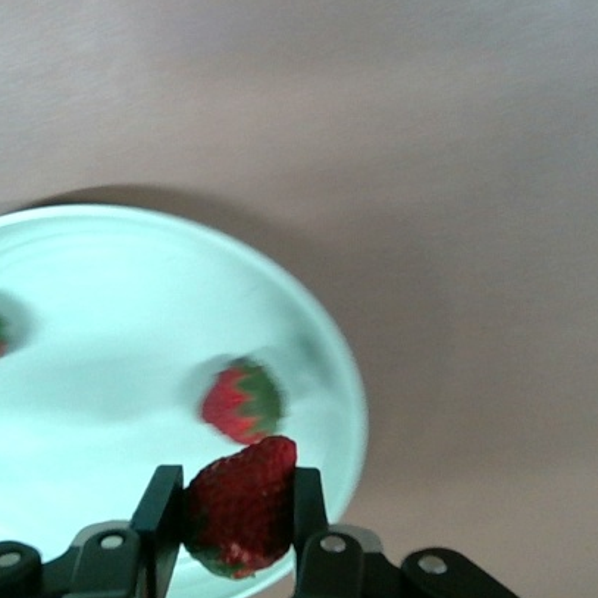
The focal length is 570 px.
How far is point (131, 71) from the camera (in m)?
0.190
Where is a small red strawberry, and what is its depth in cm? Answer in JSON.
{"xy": [243, 406], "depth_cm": 21.6}
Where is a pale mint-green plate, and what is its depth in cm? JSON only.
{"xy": [128, 303], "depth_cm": 21.9}
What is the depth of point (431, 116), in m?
0.204
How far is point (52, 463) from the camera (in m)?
0.247
